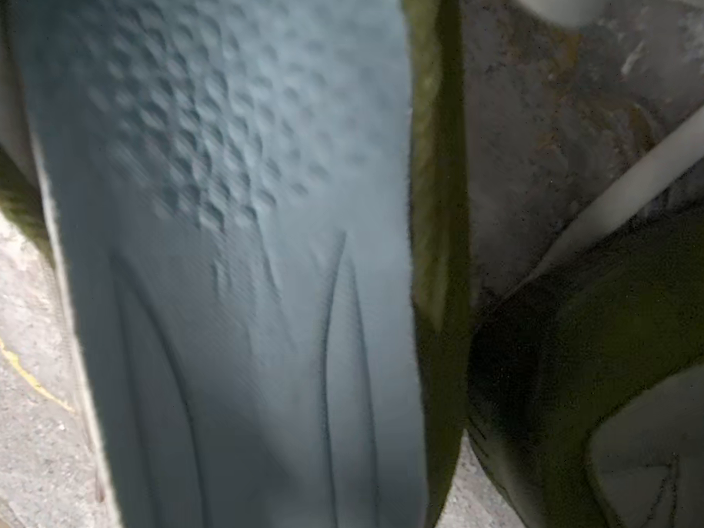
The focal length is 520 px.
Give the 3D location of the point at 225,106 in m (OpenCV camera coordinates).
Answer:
(-0.014, -0.016, 0.058)

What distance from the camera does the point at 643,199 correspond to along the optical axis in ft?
0.51

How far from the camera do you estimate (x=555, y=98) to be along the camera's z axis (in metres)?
0.15

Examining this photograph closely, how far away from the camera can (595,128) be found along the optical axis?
15.2 centimetres

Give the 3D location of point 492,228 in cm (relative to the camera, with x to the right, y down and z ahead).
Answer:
(3.9, -0.9, 15.7)

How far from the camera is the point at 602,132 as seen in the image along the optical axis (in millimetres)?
153

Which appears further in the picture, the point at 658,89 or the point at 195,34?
the point at 658,89

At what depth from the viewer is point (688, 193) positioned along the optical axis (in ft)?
0.51

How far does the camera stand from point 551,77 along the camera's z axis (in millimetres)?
149

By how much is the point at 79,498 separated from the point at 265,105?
17.1 centimetres

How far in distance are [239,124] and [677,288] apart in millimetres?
96

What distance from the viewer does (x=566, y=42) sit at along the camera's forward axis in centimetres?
14.8

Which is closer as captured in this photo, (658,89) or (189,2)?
(189,2)

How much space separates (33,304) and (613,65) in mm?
179

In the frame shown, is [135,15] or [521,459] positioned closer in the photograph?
[135,15]

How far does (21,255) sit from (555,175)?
0.524 feet

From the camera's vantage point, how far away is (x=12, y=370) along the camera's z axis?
0.16 m
